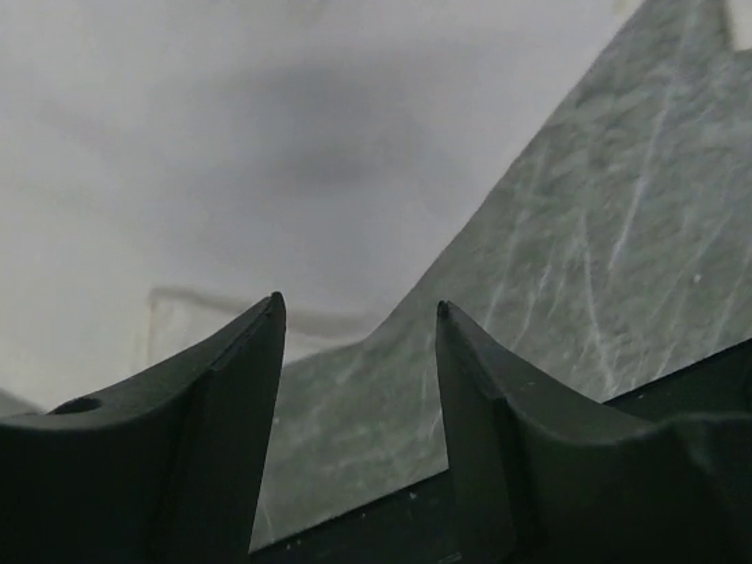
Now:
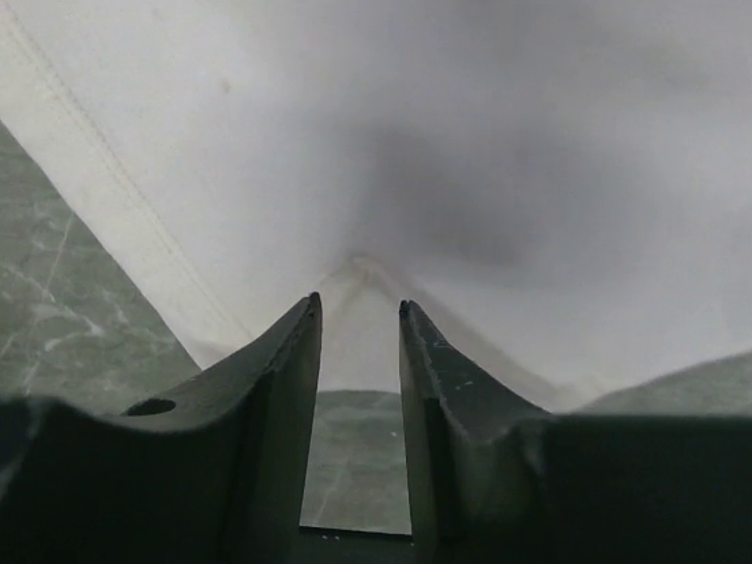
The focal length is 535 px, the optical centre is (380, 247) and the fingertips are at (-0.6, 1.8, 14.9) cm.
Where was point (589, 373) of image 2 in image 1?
[373, 296]
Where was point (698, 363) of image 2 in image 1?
[445, 251]
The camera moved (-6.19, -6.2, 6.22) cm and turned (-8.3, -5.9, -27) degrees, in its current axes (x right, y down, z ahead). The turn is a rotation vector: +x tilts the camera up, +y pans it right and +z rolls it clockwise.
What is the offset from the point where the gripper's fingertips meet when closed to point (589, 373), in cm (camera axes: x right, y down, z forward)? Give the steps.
Match in image 1: (373, 296)
Lens distortion: small
Corrected for the turn = (373, 296) rotated by (8.3, 5.9, 27) degrees = (423, 225)
Parallax in x = 423 - 589 = -166 px
Pixels from centre = 423 - 380 = 43 px
Depth = (focal length * move right - pixels from centre * move ahead) / parallax = (535 * (-6.19) - 43 * 6.22) / (-166) = (-3311.65 - 267.46) / (-166) = -3579.11 / (-166) = 21.6 cm
Right of the camera = (x - centre x) * depth / focal length = (589 - 380) * 21.6 / 535 = 8.4 cm
Down from the camera = (y - centre y) * depth / focal length = (373 - 247) * 21.6 / 535 = 5.1 cm
From the fingertips = (right, down, depth) - fingertips = (8.4, 5.1, 21.6) - (-0.6, 1.8, 14.9) = (9.0, 3.3, 6.7) cm
Between the fingers? no
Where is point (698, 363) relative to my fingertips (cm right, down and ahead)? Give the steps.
Match in image 1: (445, 251)
Lens distortion: small
Corrected for the turn = (445, 251) rotated by (8.3, 5.9, 27) degrees = (509, 218)
Parallax in x = 509 - 698 = -189 px
Pixels from centre = 509 - 380 = 129 px
Depth = (focal length * move right - pixels from centre * move ahead) / parallax = (535 * (-6.19) - 129 * 6.22) / (-189) = (-3311.65 - 802.38) / (-189) = -4114.03 / (-189) = 21.8 cm
Right of the camera = (x - centre x) * depth / focal length = (698 - 380) * 21.8 / 535 = 13.0 cm
Down from the camera = (y - centre y) * depth / focal length = (363 - 247) * 21.8 / 535 = 4.7 cm
From the fingertips = (right, down, depth) - fingertips = (13.0, 4.7, 21.8) - (-0.6, 1.8, 14.9) = (13.6, 2.9, 6.9) cm
Between the fingers? no
